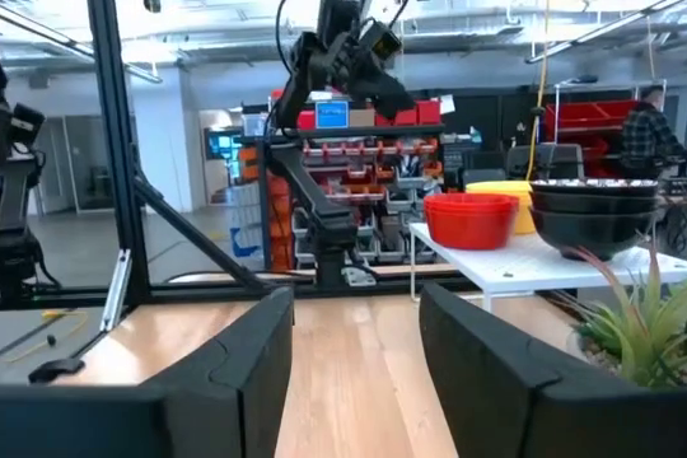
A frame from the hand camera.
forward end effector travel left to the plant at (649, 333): 106 millimetres.
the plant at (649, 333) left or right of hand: Right.
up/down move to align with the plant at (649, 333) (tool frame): Down by 83 millimetres.
